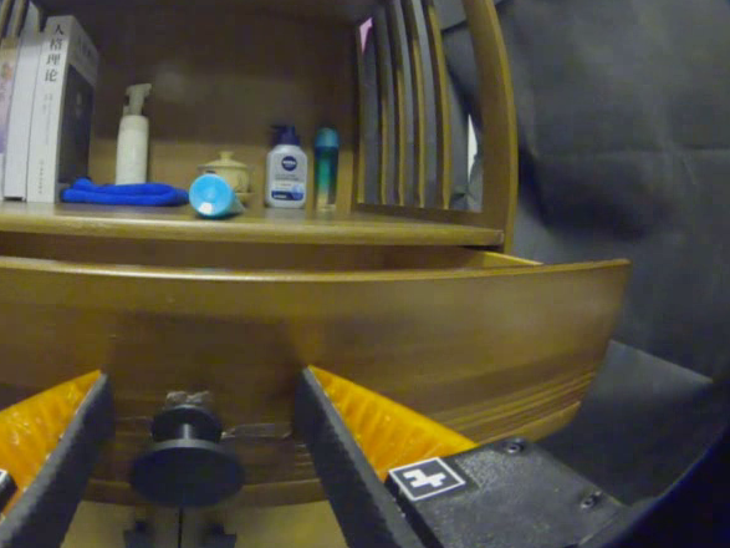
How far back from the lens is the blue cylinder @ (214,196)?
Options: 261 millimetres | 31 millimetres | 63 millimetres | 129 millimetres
261 millimetres
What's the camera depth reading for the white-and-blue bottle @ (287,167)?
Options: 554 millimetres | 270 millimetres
554 millimetres
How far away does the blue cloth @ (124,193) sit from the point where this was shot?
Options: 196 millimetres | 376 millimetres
376 millimetres
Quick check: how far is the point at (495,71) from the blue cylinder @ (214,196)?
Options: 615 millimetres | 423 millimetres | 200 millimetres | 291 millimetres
291 millimetres
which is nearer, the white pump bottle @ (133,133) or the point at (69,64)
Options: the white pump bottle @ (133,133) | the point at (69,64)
the point at (69,64)
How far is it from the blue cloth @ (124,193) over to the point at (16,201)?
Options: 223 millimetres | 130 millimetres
130 millimetres
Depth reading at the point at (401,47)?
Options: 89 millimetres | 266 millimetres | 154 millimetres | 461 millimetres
461 millimetres
